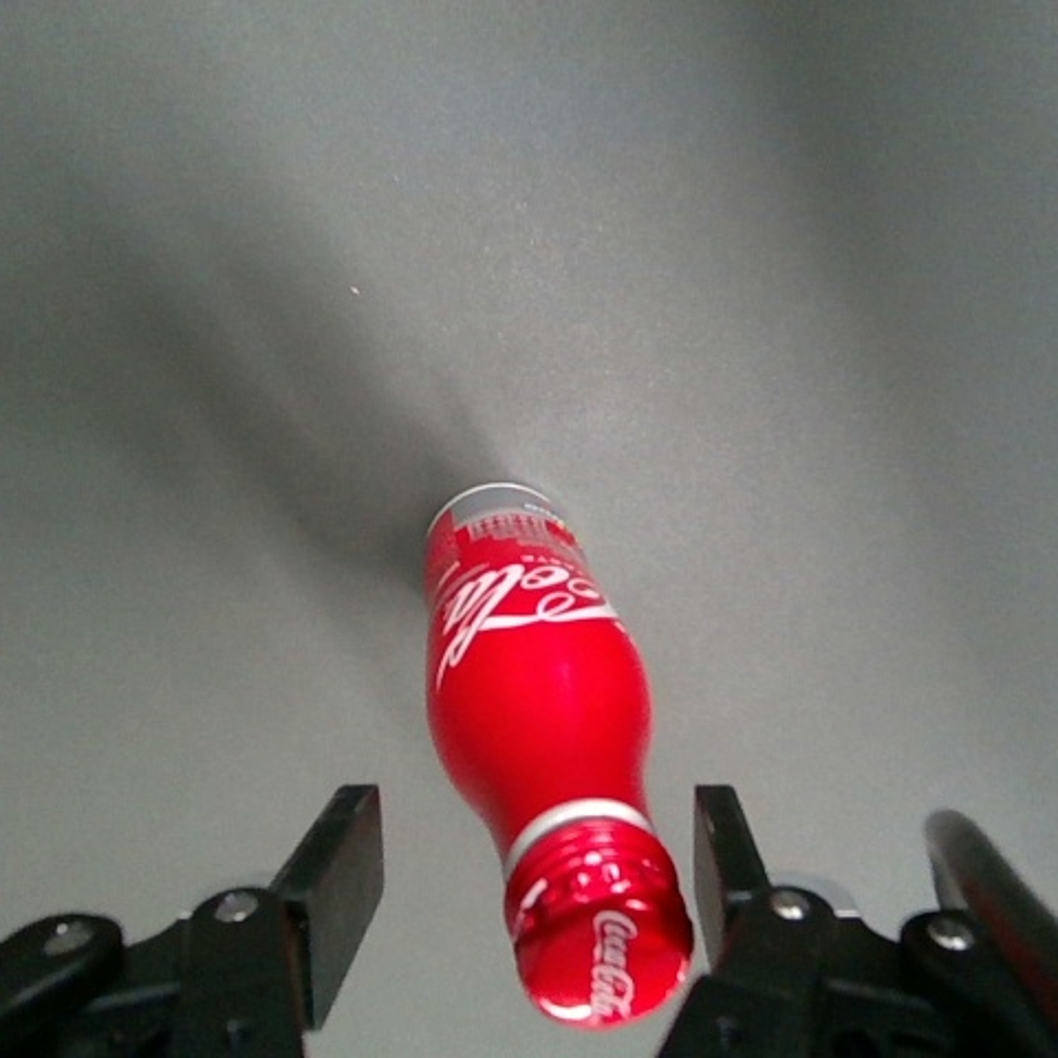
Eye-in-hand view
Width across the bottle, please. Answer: around 4.2 cm
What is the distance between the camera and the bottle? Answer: around 17.5 cm
